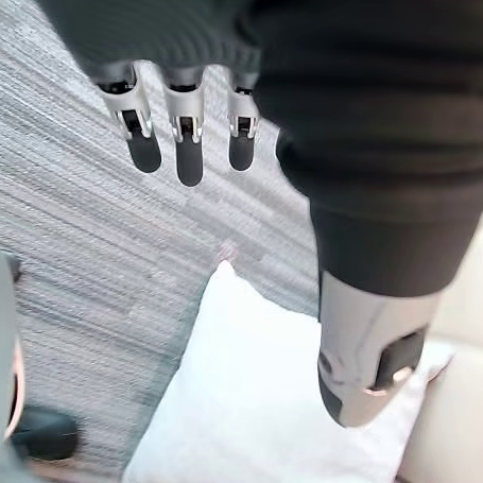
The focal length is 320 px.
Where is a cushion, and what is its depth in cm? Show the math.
Position in the image: (242, 418)
Endpoints: (176, 372), (401, 456)
Apparent size = √((401 − 176)² + (456 − 372)²) = 240 px
True size ≈ 32.7 cm
Depth = focal length × true size / apparent size = 320 × 32.7 / 240 = 43.6 cm
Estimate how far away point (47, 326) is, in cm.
48.0
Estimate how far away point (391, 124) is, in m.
0.049
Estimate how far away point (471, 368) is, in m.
0.437
